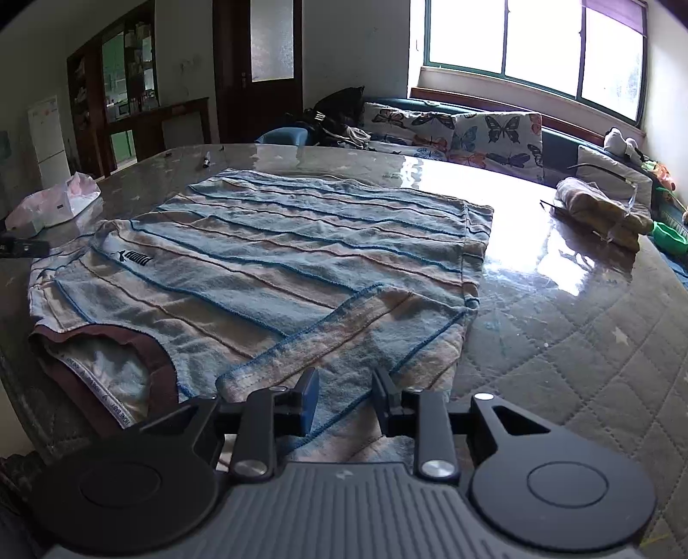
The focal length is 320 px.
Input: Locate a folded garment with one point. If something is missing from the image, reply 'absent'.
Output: [597, 211]
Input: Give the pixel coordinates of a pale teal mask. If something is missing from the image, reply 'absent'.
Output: absent
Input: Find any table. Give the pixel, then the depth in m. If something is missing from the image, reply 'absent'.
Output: [580, 327], 0.213 metres
